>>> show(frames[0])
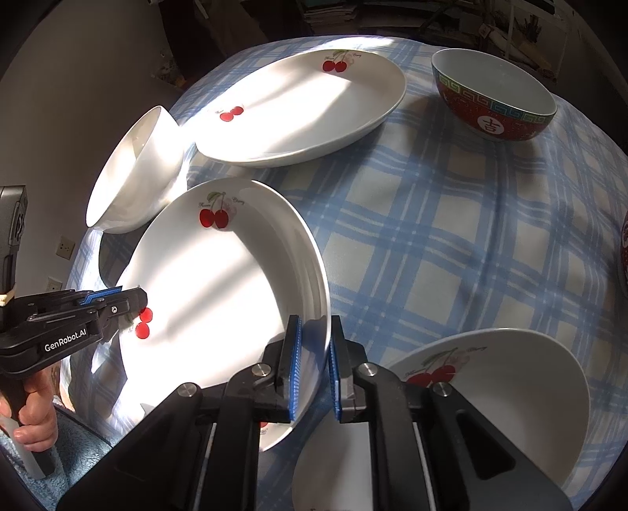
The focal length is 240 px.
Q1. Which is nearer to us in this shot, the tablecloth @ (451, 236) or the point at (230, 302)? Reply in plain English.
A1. The tablecloth @ (451, 236) is closer.

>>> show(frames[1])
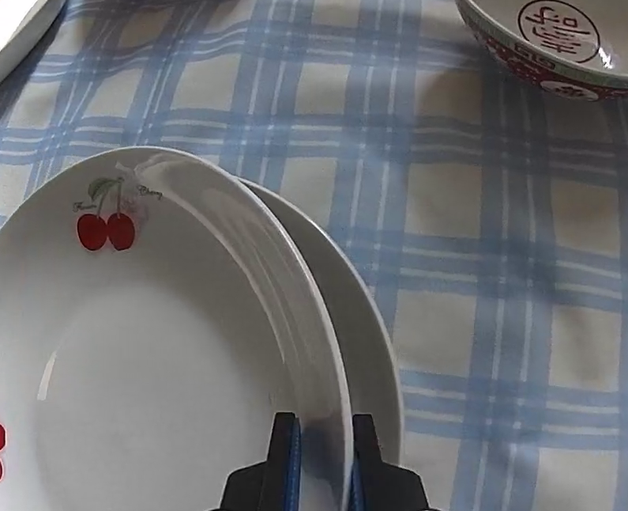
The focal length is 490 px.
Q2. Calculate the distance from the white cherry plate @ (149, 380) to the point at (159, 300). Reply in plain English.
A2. Roughly 2.8 cm in a straight line.

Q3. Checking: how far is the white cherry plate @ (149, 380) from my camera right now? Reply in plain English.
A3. 16.0 cm, roughly.

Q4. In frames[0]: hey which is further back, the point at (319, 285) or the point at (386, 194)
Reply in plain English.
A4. The point at (386, 194), by depth.

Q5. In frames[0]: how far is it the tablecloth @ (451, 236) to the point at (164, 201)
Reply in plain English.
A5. roughly 22.9 cm

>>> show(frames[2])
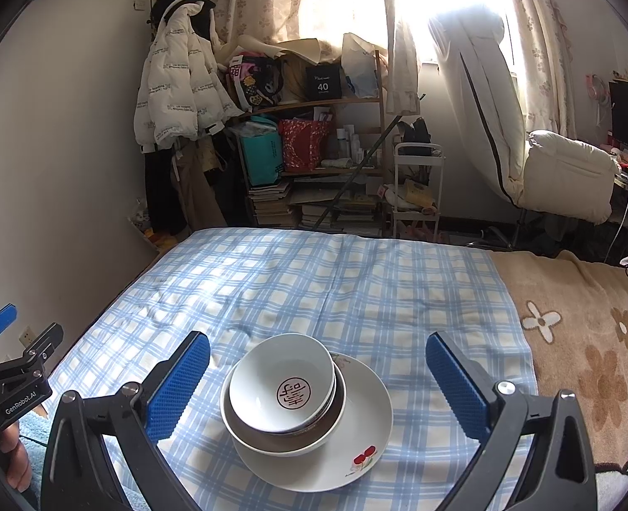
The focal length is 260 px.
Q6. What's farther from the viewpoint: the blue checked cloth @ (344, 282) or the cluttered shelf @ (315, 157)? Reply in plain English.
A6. I think the cluttered shelf.

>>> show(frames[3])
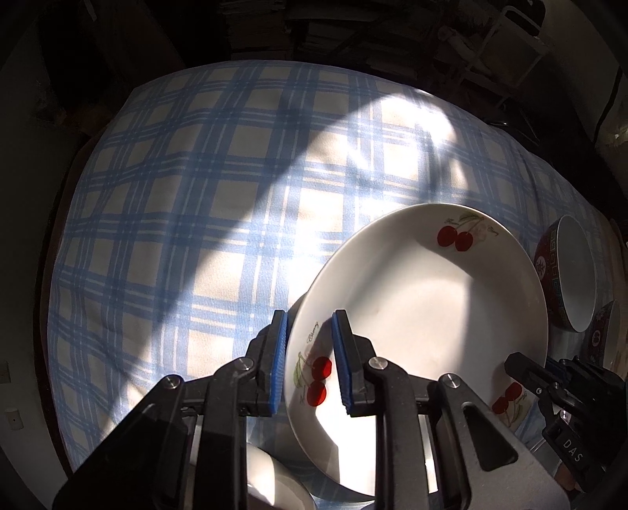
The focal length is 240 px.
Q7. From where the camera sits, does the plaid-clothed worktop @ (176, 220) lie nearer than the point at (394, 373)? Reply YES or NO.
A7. NO.

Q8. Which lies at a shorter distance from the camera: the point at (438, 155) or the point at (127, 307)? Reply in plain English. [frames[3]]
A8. The point at (127, 307) sits closer.

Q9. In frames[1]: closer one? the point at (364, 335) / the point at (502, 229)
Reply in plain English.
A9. That's the point at (364, 335).

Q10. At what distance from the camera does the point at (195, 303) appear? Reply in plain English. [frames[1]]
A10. It's about 16.0 cm away.

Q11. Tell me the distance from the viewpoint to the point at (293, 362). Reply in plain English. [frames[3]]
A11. Around 10.9 cm.

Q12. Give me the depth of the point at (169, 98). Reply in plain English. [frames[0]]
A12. It's roughly 79.8 cm from the lens.

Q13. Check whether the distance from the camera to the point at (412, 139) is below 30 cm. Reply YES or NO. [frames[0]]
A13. YES.

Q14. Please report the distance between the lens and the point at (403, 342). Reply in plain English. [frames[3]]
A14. About 13.8 cm.

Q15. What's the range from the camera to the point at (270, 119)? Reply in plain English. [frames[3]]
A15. It's about 16.8 cm away.

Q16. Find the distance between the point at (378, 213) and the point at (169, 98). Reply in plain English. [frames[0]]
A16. approx 122.0 cm

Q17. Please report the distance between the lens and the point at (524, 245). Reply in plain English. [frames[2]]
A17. I'd say 100.9 cm.

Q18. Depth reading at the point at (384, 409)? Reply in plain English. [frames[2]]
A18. Roughly 24.8 cm from the viewpoint.

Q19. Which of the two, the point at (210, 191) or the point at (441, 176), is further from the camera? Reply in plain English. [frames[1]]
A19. My answer is the point at (441, 176).

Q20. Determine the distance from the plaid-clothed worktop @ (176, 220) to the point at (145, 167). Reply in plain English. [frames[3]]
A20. 7.0 cm

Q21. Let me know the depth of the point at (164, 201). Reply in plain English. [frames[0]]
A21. Looks like 18.6 cm.

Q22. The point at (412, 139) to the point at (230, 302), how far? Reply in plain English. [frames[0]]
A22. I get 17.4 cm.

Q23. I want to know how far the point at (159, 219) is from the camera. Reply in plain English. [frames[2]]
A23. 113.7 cm from the camera.

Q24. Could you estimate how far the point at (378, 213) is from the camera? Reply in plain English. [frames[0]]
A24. The point at (378, 213) sits about 14.3 cm away.

